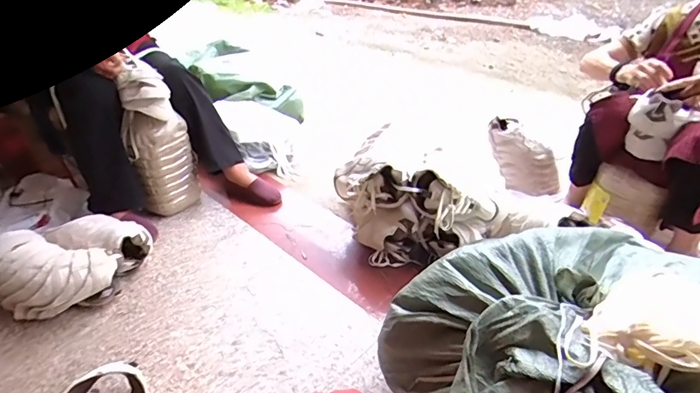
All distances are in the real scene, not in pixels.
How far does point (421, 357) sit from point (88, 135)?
1109mm

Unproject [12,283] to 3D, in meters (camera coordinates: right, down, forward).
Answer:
(-0.773, 0.200, 0.986)

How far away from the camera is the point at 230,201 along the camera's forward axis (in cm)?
144.0

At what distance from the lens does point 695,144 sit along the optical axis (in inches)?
42.81

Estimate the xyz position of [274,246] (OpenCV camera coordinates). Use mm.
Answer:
(-217, 145, 1241)

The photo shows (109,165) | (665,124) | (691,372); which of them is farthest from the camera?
(109,165)

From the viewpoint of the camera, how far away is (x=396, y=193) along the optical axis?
109.1 cm

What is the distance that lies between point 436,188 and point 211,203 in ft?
2.53

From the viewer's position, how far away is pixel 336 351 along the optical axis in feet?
3.15

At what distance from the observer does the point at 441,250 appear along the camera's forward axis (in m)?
1.14

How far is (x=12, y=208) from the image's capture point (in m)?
1.40

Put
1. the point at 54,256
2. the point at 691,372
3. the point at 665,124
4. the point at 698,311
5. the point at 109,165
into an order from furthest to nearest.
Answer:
the point at 109,165 > the point at 665,124 > the point at 54,256 > the point at 698,311 > the point at 691,372

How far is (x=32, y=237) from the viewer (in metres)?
1.07

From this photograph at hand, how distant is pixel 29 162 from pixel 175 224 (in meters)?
0.73

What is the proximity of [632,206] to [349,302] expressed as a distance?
86.6 centimetres

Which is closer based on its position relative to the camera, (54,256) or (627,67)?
(54,256)

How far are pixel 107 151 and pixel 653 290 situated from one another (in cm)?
137.9

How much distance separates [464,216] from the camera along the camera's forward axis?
1090 mm

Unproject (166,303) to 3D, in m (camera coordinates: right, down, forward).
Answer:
(-0.458, 0.267, 1.078)

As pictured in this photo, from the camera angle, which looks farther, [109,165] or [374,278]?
[109,165]

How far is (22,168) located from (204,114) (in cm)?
82.1

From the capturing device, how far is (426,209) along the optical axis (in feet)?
3.53

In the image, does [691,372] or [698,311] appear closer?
[691,372]
